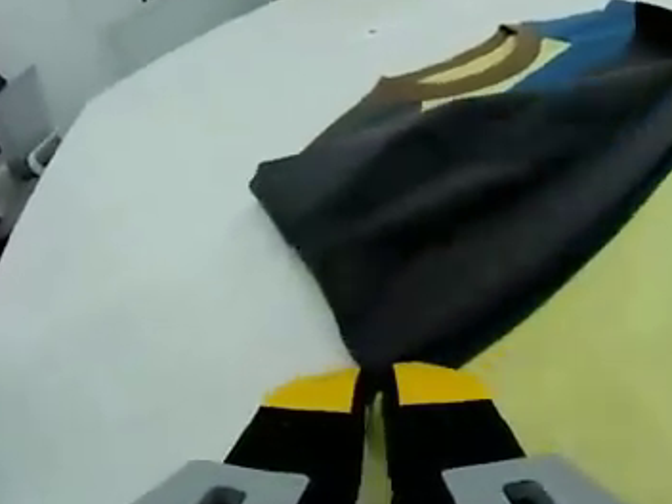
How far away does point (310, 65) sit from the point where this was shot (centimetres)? 36.8 cm
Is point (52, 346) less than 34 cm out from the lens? Yep
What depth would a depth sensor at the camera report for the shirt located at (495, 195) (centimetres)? 15.1 cm
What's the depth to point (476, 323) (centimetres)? 12.4 cm
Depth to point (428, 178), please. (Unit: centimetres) 16.8 cm
